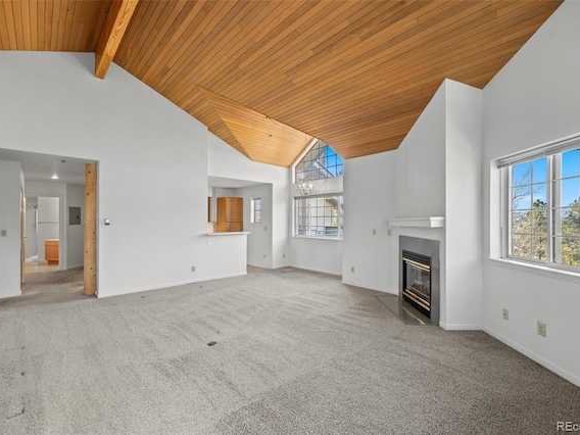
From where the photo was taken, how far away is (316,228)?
26.0 ft

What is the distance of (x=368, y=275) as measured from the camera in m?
5.74

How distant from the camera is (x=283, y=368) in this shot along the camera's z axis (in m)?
2.62

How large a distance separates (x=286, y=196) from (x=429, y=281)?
16.6 feet

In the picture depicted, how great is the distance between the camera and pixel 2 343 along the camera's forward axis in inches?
125

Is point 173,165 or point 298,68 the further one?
point 173,165

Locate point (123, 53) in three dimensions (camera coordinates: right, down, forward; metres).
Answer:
(-2.81, -2.77, 5.02)

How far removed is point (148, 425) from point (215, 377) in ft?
2.12

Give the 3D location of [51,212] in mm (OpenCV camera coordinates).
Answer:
(-8402, -164, 10571)

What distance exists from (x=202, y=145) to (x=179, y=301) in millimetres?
3333

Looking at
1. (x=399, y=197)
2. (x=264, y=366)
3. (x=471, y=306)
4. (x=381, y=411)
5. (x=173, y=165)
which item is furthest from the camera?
(x=173, y=165)

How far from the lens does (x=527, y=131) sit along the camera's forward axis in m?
2.83

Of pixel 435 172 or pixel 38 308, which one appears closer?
pixel 435 172

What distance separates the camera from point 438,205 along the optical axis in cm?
366

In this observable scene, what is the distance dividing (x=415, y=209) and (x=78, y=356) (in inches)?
174

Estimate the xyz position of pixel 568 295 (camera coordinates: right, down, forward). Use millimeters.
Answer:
(2307, 646, 2385)

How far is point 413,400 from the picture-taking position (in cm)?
212

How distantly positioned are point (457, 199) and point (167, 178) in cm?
508

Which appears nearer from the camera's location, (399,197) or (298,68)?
(298,68)

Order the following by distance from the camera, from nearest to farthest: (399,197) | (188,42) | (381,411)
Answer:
(381,411) < (188,42) < (399,197)

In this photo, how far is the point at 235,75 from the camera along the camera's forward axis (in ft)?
14.9

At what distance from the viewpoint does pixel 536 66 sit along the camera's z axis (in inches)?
107

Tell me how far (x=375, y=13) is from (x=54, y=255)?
34.4 ft
